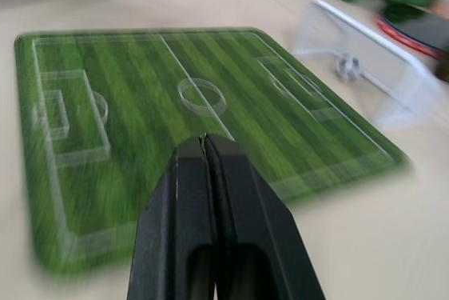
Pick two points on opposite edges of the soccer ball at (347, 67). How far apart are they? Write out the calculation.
Physical size ≈ 2.3 cm
Edges: (336, 71), (360, 64)
Size in the image = √((360 - 336)² + (71 - 64)²) = 25 px
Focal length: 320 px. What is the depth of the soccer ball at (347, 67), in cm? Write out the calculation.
Depth = focal length · physical size / size in the image = 320 · 2.3 / 25 = 29.4 cm
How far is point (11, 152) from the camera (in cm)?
15.7
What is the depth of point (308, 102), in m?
0.24
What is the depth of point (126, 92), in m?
0.21
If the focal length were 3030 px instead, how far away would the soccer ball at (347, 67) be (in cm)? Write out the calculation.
Depth = focal length · physical size / size in the image = 3030 · 2.3 / 25 = 278.8 cm
